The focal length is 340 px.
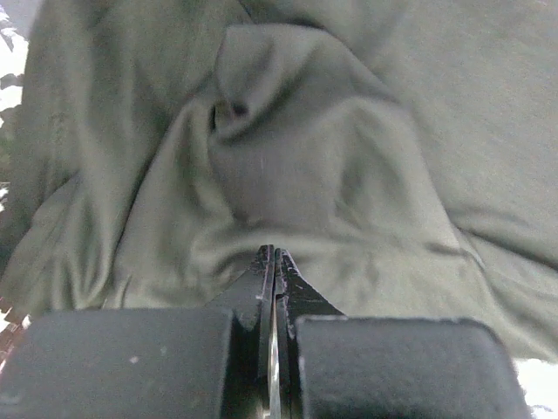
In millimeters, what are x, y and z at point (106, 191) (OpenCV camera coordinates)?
(-72, -9, 140)

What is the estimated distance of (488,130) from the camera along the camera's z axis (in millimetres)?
179

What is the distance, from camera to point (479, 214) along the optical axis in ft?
0.679

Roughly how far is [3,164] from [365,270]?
192 millimetres

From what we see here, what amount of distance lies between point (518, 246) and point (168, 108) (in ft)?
0.759

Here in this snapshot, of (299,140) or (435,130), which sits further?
(435,130)

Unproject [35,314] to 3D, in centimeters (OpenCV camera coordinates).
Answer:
(-11.4, 4.7, 15.6)

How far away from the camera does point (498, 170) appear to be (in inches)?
7.56

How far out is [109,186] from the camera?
139 millimetres

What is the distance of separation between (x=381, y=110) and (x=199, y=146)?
0.261 ft

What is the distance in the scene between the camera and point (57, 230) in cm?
14.8

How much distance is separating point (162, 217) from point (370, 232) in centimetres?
10.5

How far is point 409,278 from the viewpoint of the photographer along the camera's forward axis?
0.698 feet

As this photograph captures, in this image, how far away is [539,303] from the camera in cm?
24.6

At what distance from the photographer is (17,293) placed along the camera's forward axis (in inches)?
6.09

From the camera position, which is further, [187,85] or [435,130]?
[435,130]

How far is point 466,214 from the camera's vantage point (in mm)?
205

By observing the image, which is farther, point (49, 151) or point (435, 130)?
point (435, 130)

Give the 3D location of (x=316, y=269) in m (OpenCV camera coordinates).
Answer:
(0.020, 0.032, 0.194)

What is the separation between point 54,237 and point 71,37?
0.273 ft

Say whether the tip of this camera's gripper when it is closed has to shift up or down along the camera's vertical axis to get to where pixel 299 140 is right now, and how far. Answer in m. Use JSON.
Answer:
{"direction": "up", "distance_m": 0.050}

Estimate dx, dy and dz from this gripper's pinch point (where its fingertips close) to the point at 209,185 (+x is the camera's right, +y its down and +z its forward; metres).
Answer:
(-0.031, -0.032, 0.009)

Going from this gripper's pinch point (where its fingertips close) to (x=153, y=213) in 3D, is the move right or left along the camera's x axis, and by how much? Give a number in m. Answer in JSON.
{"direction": "left", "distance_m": 0.054}

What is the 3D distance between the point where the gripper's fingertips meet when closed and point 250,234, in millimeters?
24

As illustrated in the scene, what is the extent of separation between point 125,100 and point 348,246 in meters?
0.129
